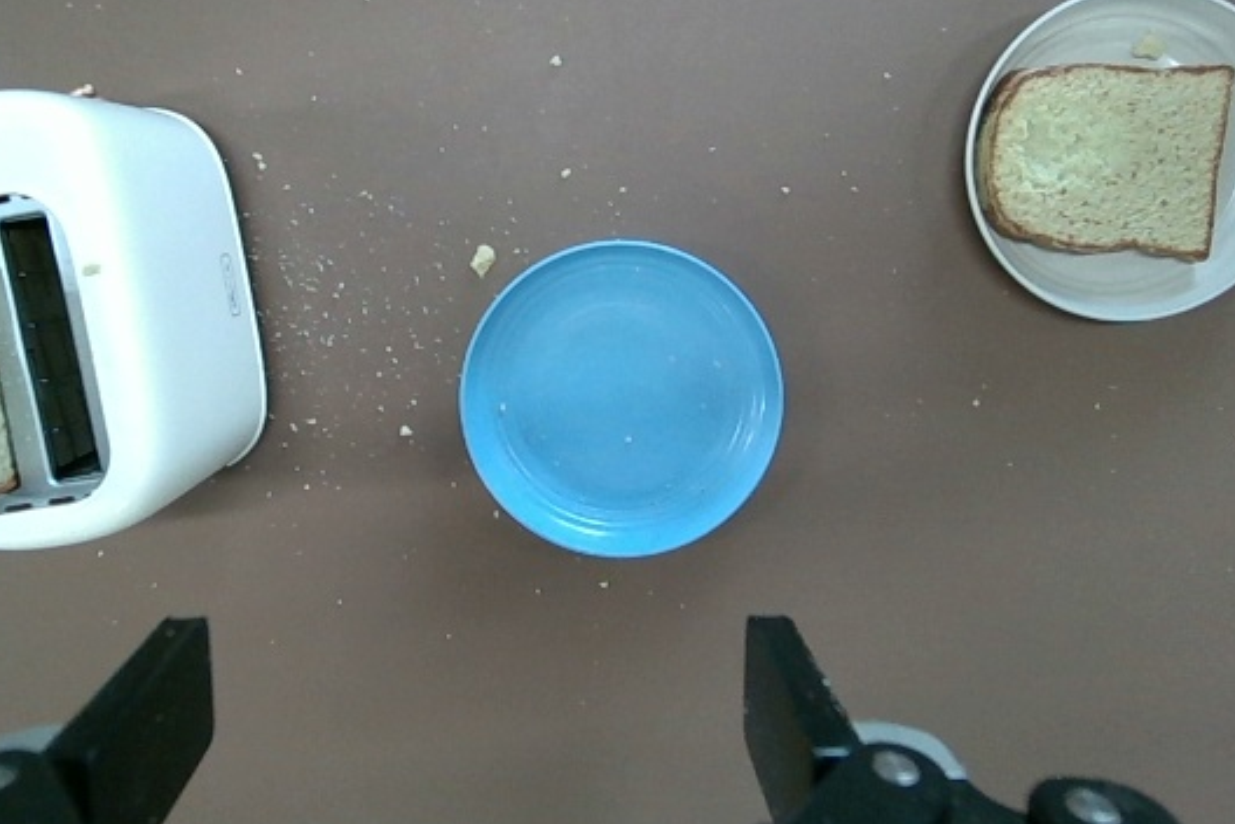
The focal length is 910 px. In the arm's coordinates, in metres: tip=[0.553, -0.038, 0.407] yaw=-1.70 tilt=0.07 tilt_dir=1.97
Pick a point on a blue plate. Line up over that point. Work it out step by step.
Blue plate: pixel (621, 394)
Going straight down, the gripper lands at: (560, 313)
Error right in the picture ≈ 0.037 m
Error up in the picture ≈ -0.053 m
Picture right, in the arm's axes = (cos(yaw), sin(yaw)) = (cos(-1.70), sin(-1.70)) = (-0.129, -0.992)
Picture up, in the arm's axes = (-sin(yaw), cos(yaw)) = (0.992, -0.129)
Move = error right * picture right + error up * picture up = 0.037 * (-0.129, -0.992) + (-0.053) * (0.992, -0.129) = (-0.057, -0.030) m
New position = tip + move = (0.553, -0.038) + (-0.057, -0.030) = (0.496, -0.068) m
Length of the move = sqrt((-0.057)^2 + (-0.030)^2) = 0.064 m
Lined up before moving (within 0.02 m)? 0.064 >= 0.02, so no
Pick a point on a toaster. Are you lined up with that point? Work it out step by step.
Toaster: pixel (87, 207)
Going straight down, the gripper lands at: (560, 313)
Error right in the picture ≈ -0.214 m
Error up in the picture ≈ 0.074 m
Picture right, in the arm's axes = (cos(yaw), sin(yaw)) = (cos(-1.70), sin(-1.70)) = (-0.129, -0.992)
Picture up, in the arm's axes = (-sin(yaw), cos(yaw)) = (0.992, -0.129)
Move = error right * picture right + error up * picture up = -0.214 * (-0.129, -0.992) + 0.074 * (0.992, -0.129) = (0.101, 0.203) m
New position = tip + move = (0.553, -0.038) + (0.101, 0.203) = (0.654, 0.165) m
Length of the move = sqrt(0.101^2 + 0.203^2) = 0.227 m
Lined up (within 0.02 m)? 0.227 >= 0.02, so no
